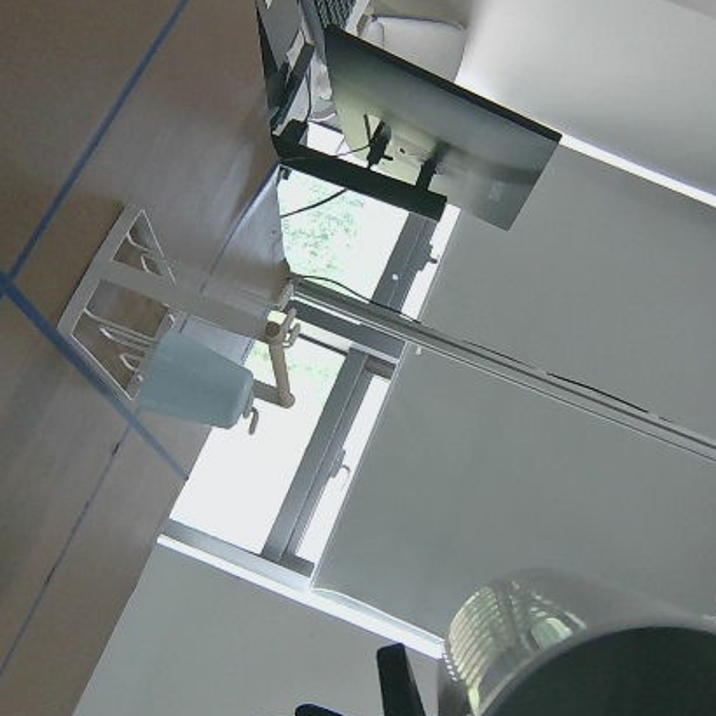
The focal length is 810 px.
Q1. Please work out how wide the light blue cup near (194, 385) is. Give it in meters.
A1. Somewhere near 0.091 m.

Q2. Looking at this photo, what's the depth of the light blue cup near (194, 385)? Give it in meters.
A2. 0.693 m from the camera.

